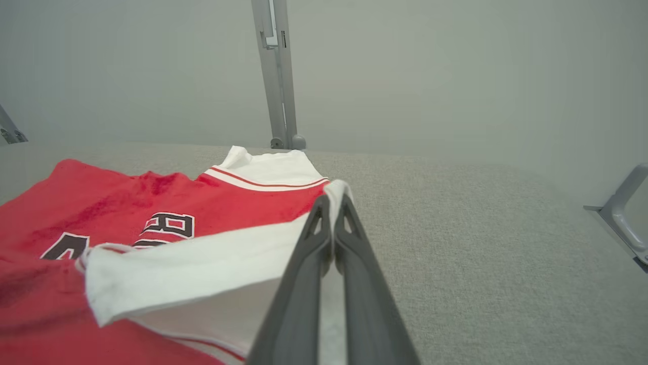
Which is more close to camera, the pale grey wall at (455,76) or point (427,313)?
That would be point (427,313).

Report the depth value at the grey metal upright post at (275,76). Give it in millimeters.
It's about 555 mm away.

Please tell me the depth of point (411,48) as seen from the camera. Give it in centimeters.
Close to 49.3 cm.

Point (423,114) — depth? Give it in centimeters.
It's 56.9 cm away.

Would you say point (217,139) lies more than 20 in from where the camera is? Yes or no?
Yes

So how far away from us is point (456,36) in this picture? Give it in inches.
The camera is 18.4 in from point (456,36).

